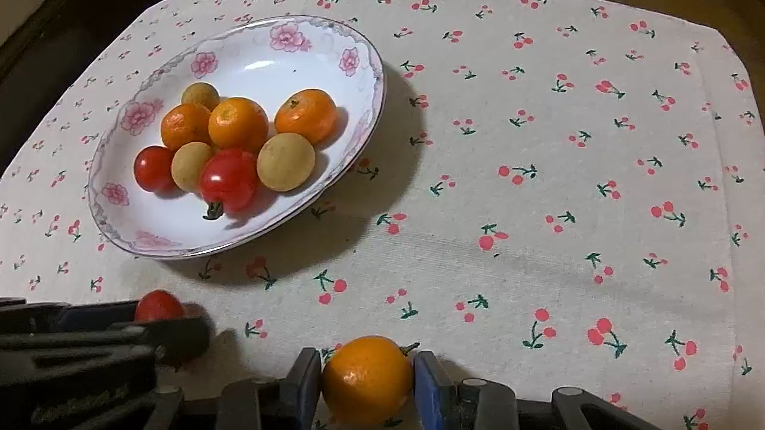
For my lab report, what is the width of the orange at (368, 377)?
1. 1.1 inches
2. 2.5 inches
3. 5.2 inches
1
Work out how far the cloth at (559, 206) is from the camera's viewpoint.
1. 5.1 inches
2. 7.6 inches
2
